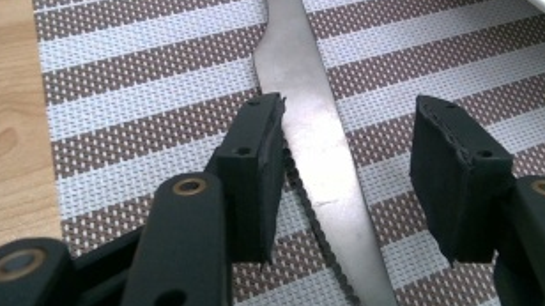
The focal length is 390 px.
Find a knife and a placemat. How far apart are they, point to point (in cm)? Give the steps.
Knife: pixel (291, 73), depth: about 12.1 cm
Placemat: pixel (151, 13), depth: about 12.5 cm
Difference in the image plane: about 5.0 cm
Depth difference = 12.5 - 12.1 = 0.4 cm
Straight-line distance = sqrt(difference in the image plane^2 + depth difference^2) = sqrt(5.0^2 + 0.4^2) = 5.0 cm
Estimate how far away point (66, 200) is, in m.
0.100
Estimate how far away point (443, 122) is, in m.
0.084
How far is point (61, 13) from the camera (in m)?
0.121
